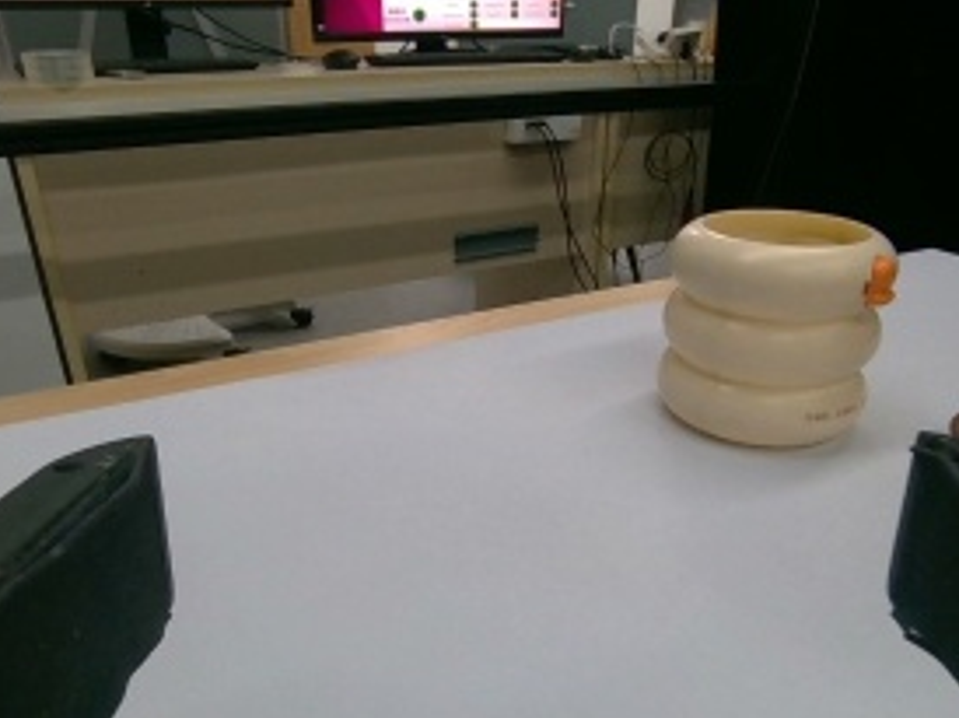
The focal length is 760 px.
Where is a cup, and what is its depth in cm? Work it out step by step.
Pixel: (771, 330)
Edges: (667, 308), (877, 346)
Apparent span = √((877 - 667)² + (346 - 308)²) = 213 px
Actual span ≈ 9.7 cm
Depth = focal length × actual span / apparent span = 760 × 9.7 / 213 = 34.6 cm
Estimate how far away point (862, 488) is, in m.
0.341
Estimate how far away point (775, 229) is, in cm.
39.6
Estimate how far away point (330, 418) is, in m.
0.413
